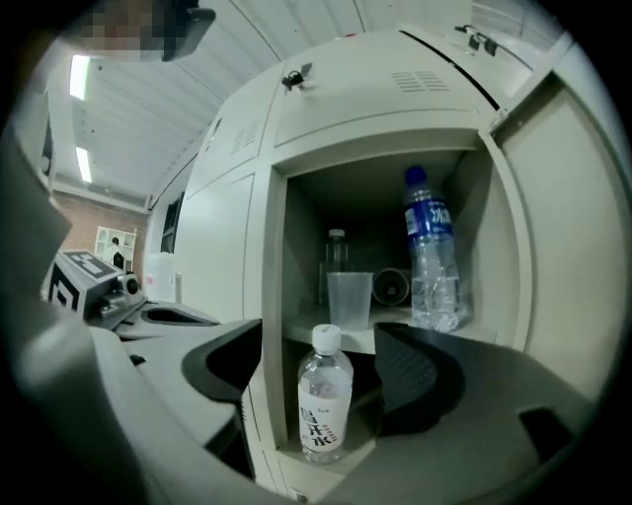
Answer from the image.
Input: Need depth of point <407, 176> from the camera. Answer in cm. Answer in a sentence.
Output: That's 19.9 centimeters.
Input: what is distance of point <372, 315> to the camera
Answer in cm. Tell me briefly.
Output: Looks like 24.1 centimeters.
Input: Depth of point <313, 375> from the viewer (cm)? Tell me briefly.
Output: 12.9 centimeters, roughly.
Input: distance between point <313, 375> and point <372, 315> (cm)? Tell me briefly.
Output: ~15.2 centimeters
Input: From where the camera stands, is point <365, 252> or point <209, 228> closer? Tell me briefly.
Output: Point <209, 228>.
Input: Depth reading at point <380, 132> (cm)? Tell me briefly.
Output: Somewhere near 11.8 centimeters.
